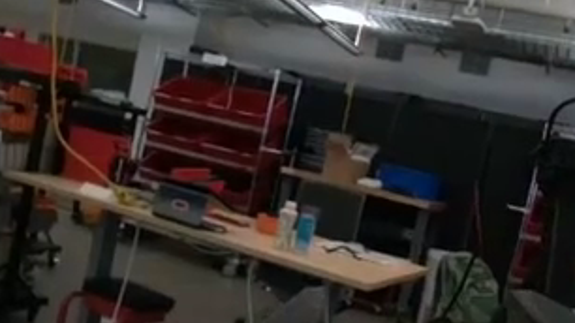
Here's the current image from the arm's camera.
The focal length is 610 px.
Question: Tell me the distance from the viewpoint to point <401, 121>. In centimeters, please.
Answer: About 505.5 centimeters from the camera.

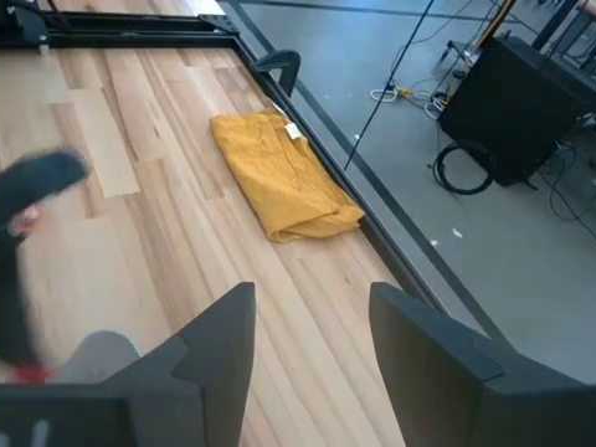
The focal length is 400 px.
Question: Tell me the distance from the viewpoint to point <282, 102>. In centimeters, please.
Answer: About 64.0 centimeters from the camera.

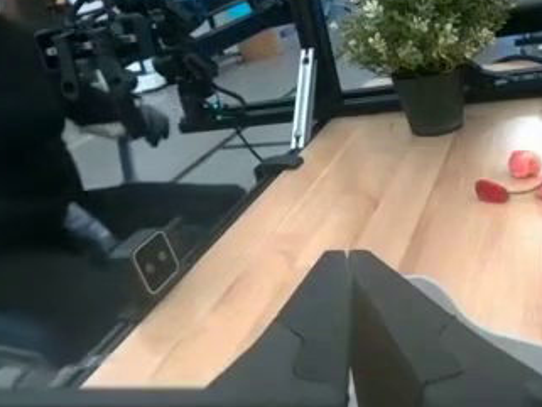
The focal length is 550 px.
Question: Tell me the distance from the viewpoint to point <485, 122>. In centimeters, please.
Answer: About 65.1 centimeters from the camera.

